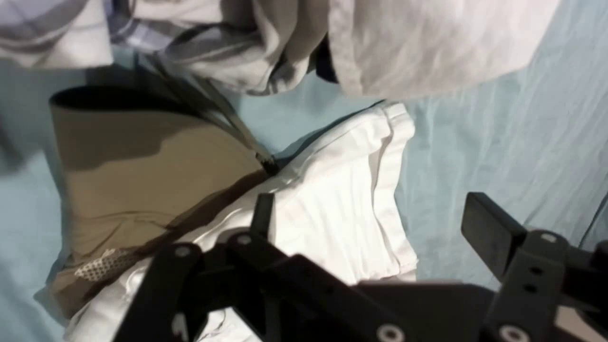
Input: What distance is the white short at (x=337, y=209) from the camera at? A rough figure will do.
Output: 37 centimetres
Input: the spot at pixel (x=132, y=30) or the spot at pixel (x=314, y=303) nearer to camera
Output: the spot at pixel (x=314, y=303)
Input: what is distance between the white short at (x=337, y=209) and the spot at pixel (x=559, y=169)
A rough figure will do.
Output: 73 centimetres
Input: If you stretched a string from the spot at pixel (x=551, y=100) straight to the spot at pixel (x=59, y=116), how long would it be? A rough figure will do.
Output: 70 centimetres
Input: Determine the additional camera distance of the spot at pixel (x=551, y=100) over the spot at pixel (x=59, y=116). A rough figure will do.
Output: 42 centimetres
